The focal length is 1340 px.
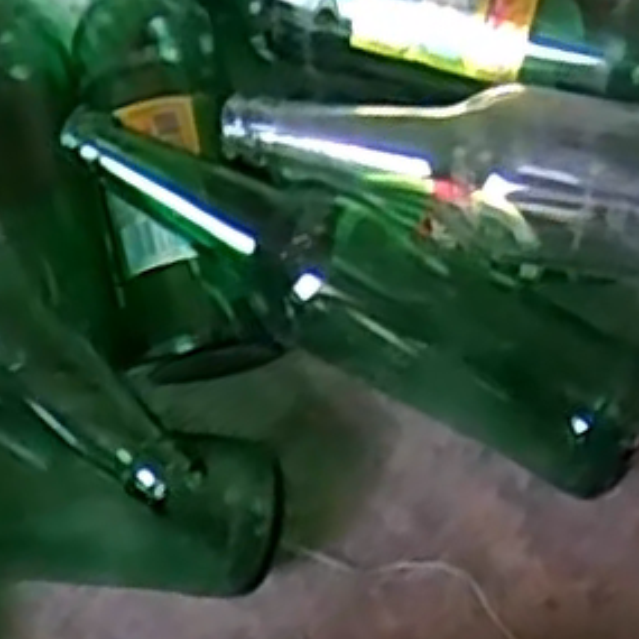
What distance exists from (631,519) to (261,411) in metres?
0.173

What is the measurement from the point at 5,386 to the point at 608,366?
0.241m

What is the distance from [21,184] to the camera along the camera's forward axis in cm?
60.0

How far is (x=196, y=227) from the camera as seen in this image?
54.5 centimetres

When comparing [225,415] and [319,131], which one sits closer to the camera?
[319,131]

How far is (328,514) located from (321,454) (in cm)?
2.8

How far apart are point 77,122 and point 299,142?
0.088 m

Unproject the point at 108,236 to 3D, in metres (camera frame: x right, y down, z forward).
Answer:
(-0.091, -0.035, 0.591)

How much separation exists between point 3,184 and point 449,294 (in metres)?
0.200

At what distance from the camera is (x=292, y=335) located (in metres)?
0.550

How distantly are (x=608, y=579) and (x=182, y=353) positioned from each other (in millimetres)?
207

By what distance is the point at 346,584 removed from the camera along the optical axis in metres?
0.574

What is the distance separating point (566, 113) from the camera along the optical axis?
0.536 meters

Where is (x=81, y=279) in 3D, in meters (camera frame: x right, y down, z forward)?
(-0.103, -0.017, 0.595)

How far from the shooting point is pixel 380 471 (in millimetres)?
595

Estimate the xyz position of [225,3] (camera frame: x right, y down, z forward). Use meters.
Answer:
(-0.043, -0.144, 0.636)

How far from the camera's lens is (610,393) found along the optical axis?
55.6cm

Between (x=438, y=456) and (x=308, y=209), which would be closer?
(x=308, y=209)

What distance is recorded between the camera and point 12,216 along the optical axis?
0.601m

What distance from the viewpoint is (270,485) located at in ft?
1.796

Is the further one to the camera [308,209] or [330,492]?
[330,492]
